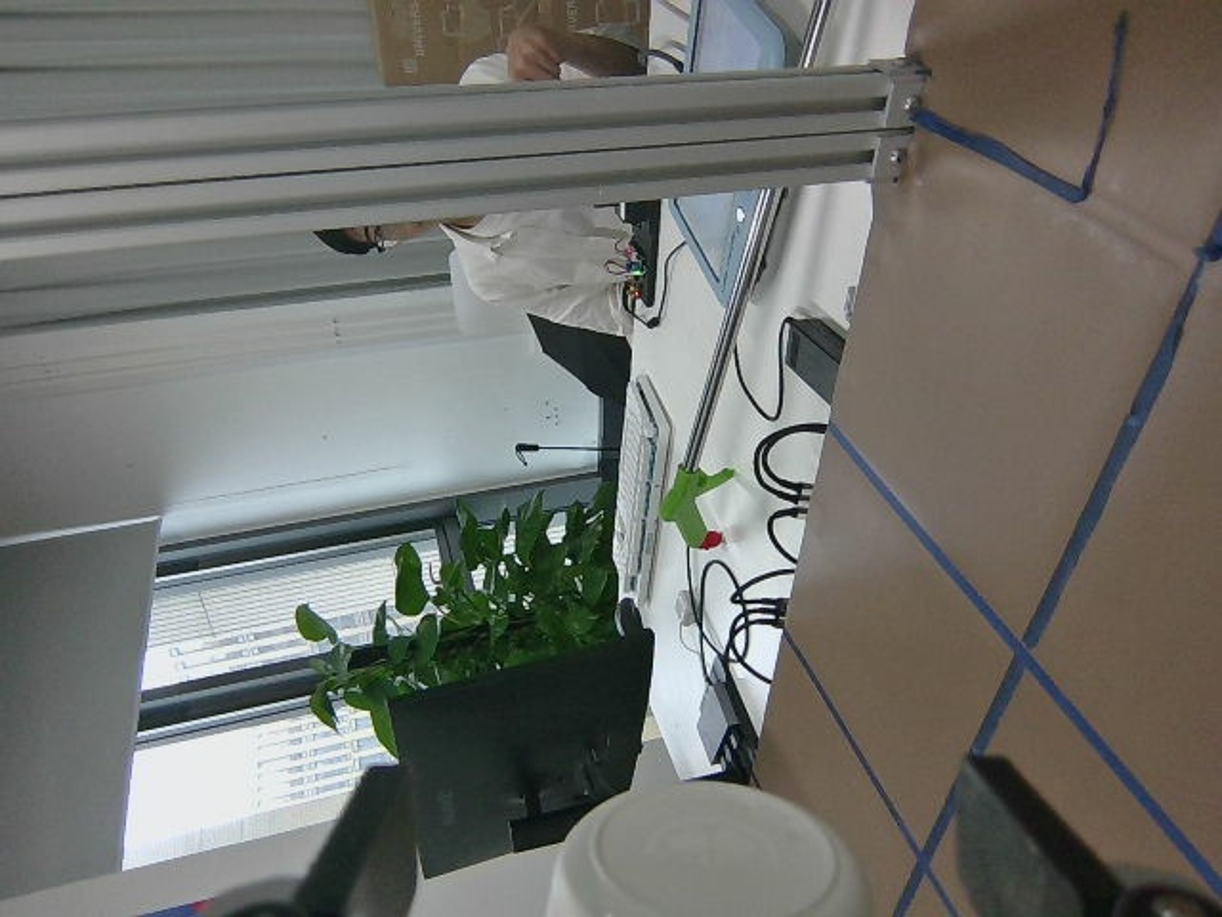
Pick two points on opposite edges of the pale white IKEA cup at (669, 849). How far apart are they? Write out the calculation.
Actual span ~ 5.2 cm
Opposite edges: (562, 849), (846, 849)
Apparent span = 846 - 562 = 284 px
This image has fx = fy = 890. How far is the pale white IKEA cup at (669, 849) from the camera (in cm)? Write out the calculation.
Distance = focal length * actual span / apparent span = 890 * 5.2 / 284 = 16.3 cm
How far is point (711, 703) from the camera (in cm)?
123.8
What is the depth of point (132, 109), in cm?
41.1
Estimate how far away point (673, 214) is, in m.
1.08
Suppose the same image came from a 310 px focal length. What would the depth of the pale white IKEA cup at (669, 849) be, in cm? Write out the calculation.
Distance = focal length * actual span / apparent span = 310 * 5.2 / 284 = 5.7 cm
